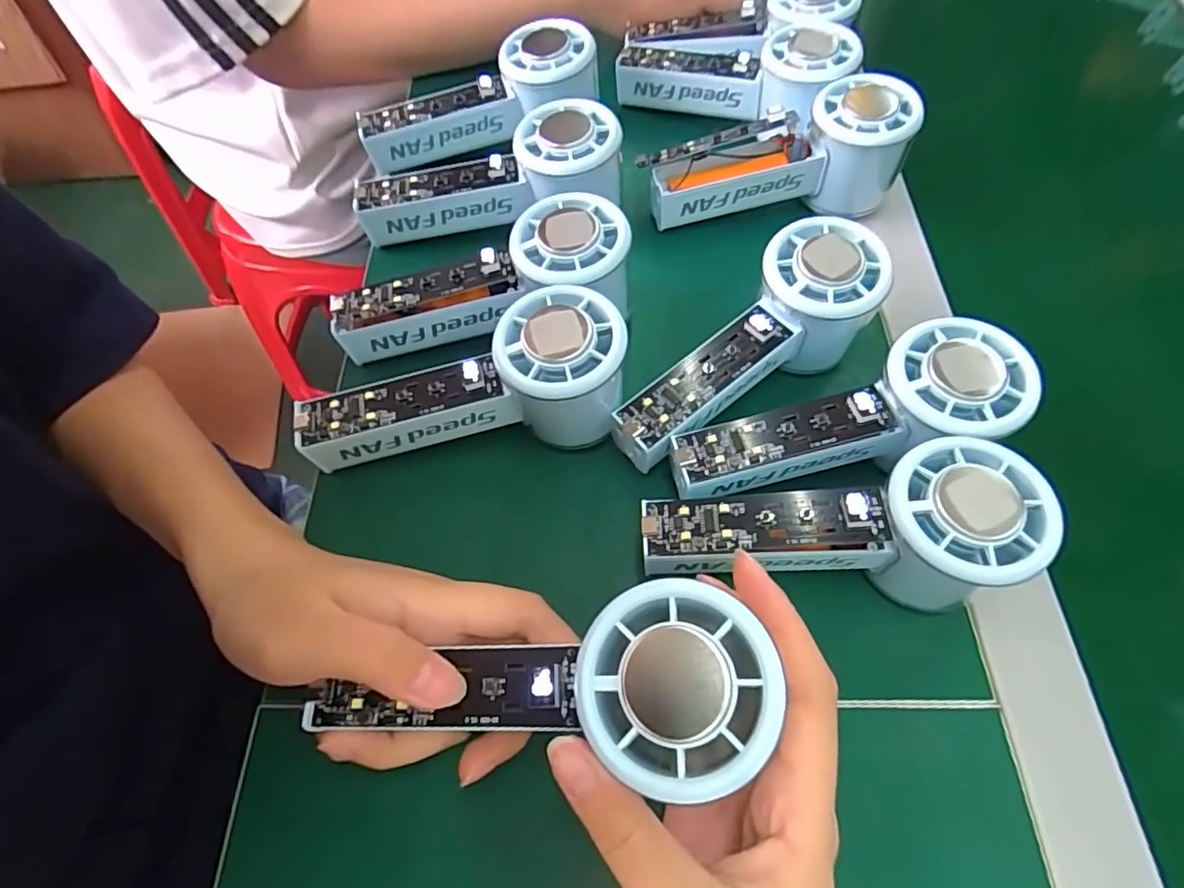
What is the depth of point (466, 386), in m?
0.25
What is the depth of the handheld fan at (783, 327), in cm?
28.9
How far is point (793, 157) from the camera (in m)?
0.32
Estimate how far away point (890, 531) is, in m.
0.21
